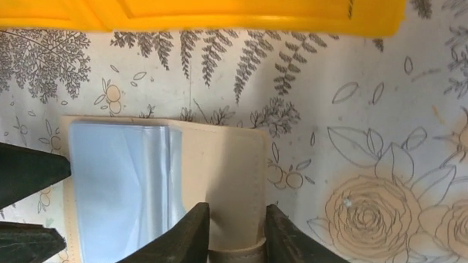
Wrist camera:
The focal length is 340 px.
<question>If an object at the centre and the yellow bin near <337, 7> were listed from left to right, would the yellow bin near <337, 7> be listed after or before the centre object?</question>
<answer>after</answer>
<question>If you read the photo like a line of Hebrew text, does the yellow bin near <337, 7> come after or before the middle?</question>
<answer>before</answer>
